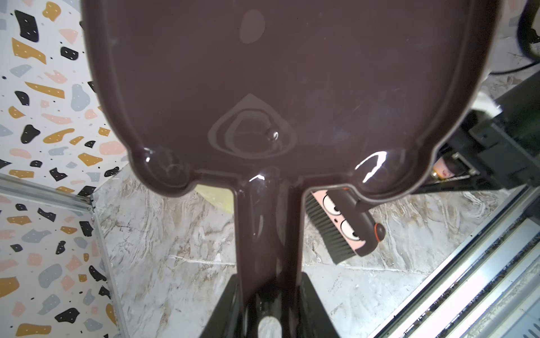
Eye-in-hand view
Comparing the point at (420, 206) and the point at (452, 185), the smaller distance from the camera belongs to the point at (452, 185).
The range from the camera to the point at (442, 263) is 338 mm.
When the point at (92, 239) and the point at (47, 95) are compared by camera distance, the farther is the point at (92, 239).
The depth at the point at (74, 43) is 403 mm.
The estimated depth of the point at (311, 273) from the camera is 381 mm.
